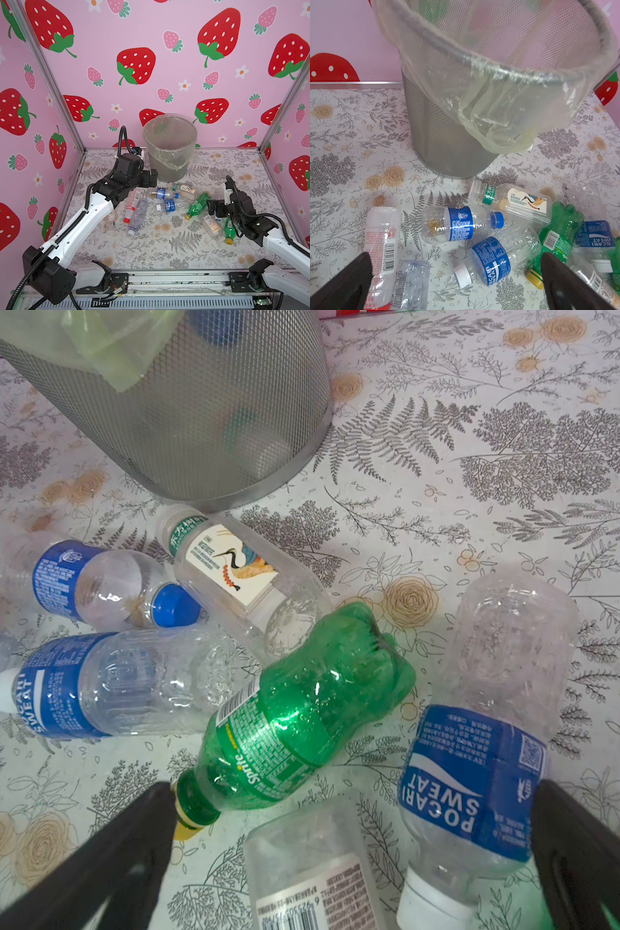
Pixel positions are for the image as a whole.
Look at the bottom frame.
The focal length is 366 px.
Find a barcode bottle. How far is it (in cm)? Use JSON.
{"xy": [311, 876], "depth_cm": 15.7}
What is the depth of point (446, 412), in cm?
33.4
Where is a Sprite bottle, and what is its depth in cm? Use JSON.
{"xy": [289, 724], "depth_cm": 18.0}
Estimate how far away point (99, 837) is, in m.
0.074
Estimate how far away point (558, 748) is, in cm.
20.7
